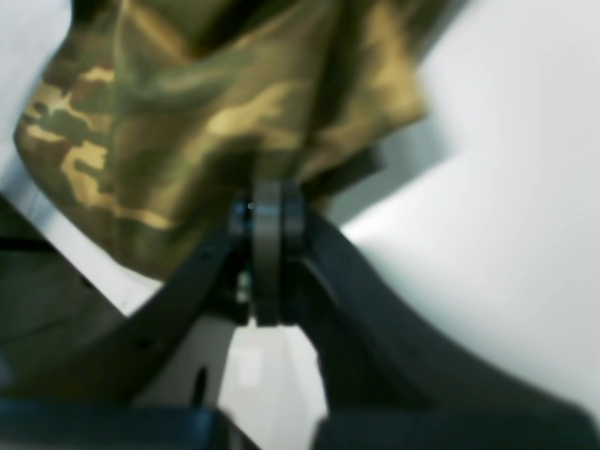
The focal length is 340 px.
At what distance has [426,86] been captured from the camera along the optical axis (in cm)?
13.5

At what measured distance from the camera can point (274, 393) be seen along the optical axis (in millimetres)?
144

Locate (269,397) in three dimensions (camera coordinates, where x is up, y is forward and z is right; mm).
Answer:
(-73, 144, -13)

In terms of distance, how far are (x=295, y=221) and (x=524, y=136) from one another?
8.8cm

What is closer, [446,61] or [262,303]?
[262,303]

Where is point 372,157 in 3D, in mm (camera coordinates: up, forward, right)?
(27, 140, 29)

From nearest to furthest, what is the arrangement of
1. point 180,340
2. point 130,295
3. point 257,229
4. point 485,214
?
point 180,340 → point 257,229 → point 485,214 → point 130,295

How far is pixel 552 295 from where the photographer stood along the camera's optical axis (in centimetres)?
11.4

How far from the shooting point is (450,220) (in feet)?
0.42

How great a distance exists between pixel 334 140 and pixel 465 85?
0.167 ft

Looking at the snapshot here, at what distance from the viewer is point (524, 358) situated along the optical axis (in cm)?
11.4

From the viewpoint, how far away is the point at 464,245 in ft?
0.41

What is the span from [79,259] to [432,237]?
20.8 centimetres

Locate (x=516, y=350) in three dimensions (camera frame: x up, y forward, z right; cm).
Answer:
(-4.1, 11.5, 6.9)

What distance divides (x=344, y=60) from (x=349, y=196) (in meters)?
0.05

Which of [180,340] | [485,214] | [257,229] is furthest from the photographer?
[485,214]

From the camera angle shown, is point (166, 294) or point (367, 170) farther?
point (367, 170)

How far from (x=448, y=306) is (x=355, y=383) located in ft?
0.23

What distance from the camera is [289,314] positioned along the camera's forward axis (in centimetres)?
9.9

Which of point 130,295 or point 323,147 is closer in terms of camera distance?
point 323,147

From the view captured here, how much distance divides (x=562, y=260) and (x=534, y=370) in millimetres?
36

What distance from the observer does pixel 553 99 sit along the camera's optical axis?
11.9 centimetres

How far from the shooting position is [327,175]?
0.15 metres
